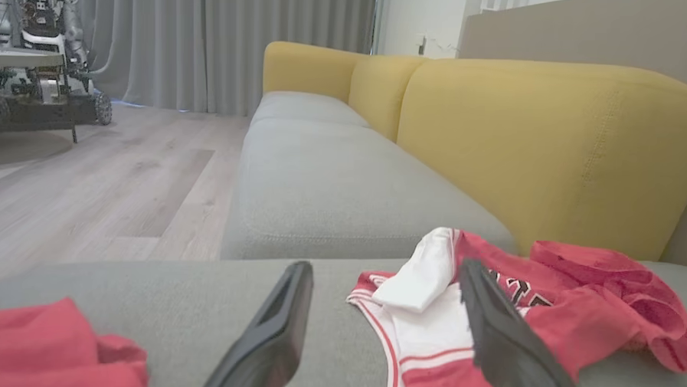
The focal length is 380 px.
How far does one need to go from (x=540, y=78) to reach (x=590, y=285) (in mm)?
591

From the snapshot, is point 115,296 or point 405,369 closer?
point 405,369

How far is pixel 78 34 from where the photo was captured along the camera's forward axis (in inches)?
96.80

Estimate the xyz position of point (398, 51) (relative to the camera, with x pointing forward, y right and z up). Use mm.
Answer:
(2755, 397, 999)

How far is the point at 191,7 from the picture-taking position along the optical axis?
331.3 centimetres

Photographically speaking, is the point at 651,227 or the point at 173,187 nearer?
the point at 651,227

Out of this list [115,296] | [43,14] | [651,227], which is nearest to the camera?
[115,296]

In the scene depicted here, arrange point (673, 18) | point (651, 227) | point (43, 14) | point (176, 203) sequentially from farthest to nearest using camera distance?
point (43, 14), point (176, 203), point (673, 18), point (651, 227)

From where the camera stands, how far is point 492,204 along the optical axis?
2.854ft

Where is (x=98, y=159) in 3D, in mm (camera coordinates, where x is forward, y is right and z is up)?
(1944, -1180, 157)

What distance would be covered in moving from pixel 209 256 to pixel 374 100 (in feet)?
4.118

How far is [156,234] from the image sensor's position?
1260 mm

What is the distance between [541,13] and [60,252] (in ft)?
5.418

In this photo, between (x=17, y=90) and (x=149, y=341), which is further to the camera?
(x=17, y=90)

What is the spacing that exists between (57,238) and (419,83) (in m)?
1.309

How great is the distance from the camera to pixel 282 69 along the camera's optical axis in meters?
2.763

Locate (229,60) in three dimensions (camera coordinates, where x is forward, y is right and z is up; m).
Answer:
(3.476, -0.969, 1.136)

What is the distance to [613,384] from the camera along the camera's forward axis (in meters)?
0.273

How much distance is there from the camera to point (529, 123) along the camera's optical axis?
0.778m

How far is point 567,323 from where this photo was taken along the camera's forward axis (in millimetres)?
283

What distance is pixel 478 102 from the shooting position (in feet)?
3.307

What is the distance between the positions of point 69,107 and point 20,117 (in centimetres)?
24.9

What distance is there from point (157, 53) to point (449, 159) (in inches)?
121.27
